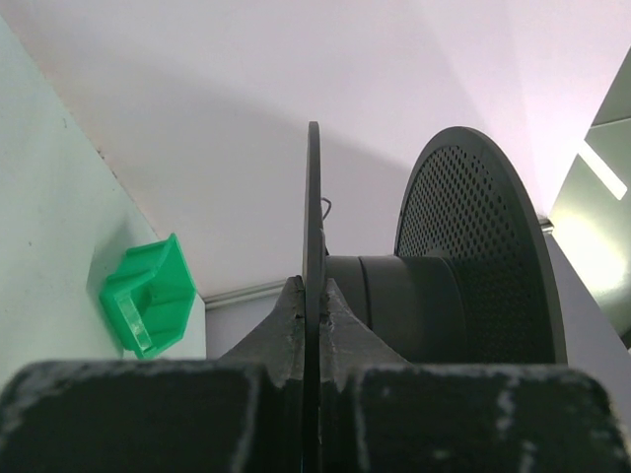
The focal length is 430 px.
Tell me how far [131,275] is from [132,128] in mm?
253

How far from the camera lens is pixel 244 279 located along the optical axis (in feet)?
3.56

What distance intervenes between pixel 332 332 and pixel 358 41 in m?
0.64

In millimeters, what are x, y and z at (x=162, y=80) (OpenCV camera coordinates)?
(-231, -236, 638)

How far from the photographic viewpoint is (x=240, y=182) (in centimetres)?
82.9

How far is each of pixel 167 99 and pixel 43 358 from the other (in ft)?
1.34

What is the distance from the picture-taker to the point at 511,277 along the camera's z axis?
0.434 ft

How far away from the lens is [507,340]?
134 mm

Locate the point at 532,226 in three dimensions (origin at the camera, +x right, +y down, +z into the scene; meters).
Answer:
(0.065, -0.003, 0.126)

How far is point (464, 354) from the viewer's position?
161 mm

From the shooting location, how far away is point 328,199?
910mm

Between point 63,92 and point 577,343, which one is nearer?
point 63,92

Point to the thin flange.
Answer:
(313, 197)

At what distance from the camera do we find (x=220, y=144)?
749mm

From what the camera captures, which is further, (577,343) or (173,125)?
(577,343)

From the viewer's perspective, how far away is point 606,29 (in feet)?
2.29

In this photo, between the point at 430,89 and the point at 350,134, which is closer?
the point at 430,89

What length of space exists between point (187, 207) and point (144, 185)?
0.314 feet
